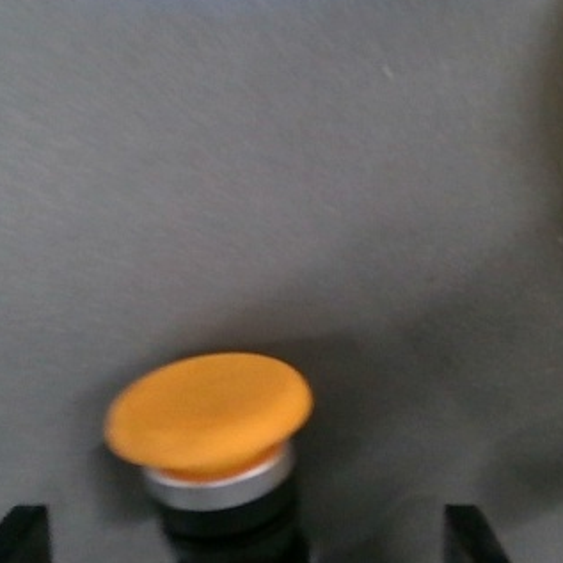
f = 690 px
The estimate for the length of the orange-yellow button is 3.8 cm.
The estimated depth of the orange-yellow button from the camera is 12.3 cm.
